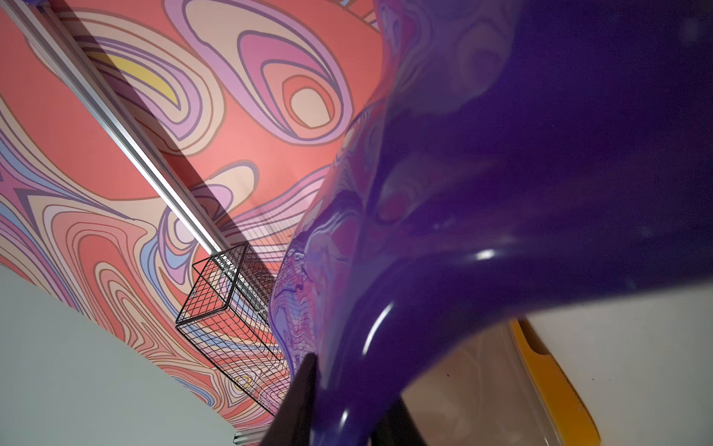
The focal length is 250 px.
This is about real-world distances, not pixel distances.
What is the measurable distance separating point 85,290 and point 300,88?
69.6cm

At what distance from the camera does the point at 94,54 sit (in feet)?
1.14

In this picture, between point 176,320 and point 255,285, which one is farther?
point 255,285

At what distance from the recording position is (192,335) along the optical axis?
70.7 cm

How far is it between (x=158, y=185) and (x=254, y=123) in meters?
0.18

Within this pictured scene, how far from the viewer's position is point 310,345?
105mm

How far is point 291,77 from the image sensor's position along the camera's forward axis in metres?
0.37

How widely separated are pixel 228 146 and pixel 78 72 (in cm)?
19.4

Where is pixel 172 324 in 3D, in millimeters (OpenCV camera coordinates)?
(-472, 262, 687)

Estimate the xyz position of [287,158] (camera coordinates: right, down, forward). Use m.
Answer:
(-0.101, -0.105, 0.442)

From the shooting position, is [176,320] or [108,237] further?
[108,237]

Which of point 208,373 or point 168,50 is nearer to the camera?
point 168,50

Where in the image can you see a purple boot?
(501,193)

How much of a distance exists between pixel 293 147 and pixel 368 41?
18.7 centimetres

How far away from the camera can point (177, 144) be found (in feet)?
1.38

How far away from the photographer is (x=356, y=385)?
0.232 ft

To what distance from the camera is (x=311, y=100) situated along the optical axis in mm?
392

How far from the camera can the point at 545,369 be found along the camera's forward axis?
0.822ft
